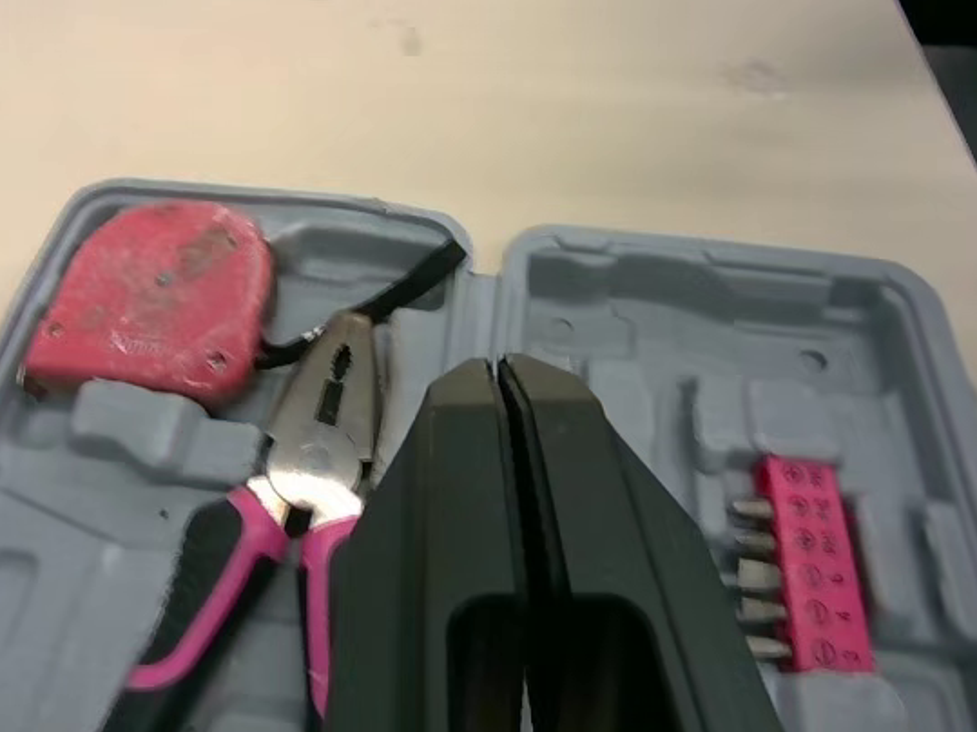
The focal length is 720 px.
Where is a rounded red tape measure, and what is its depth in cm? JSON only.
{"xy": [154, 294], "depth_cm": 18.9}
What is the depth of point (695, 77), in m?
0.275
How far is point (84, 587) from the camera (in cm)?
15.7
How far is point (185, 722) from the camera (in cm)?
14.6
